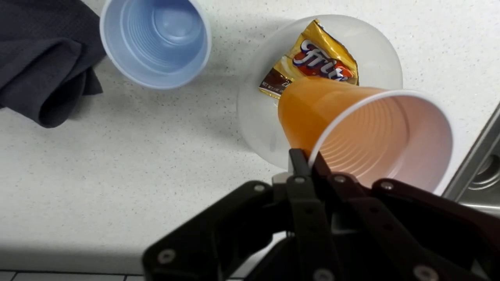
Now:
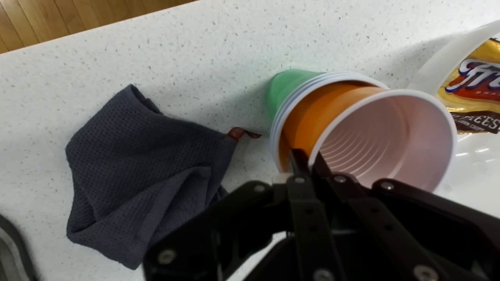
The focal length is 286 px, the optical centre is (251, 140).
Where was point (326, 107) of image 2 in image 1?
moved
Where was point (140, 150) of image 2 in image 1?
[18, 1]
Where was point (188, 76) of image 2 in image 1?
out of view
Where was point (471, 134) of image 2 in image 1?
hidden
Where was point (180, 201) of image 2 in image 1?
[44, 64]
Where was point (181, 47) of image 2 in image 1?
out of view
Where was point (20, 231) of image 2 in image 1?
out of view
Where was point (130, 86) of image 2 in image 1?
out of view
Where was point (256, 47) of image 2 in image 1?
out of view
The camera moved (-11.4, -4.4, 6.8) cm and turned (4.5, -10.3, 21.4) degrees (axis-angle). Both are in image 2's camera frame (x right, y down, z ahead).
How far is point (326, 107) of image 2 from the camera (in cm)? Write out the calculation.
Match in image 1: it moved, so can't triangulate
Depth ≈ 16.6 cm
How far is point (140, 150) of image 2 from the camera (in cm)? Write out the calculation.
Match in image 1: (18, 1)
Lens distortion: small
Without the rotation = (18, 1) rotated by (-4.5, 10.3, -21.4) degrees = (72, 114)
Shift in x = 72 - 140 = -68 px
Pixels from centre = 72 - 251 = -179 px
Depth = (focal length × move right - pixels from centre × move ahead) / shift = (286 × (-11.4) - (-179) × 6.8) / (-68) = (-3260.4 - (-1217.2)) / (-68) = -2043.2 / (-68) = 30.0 cm
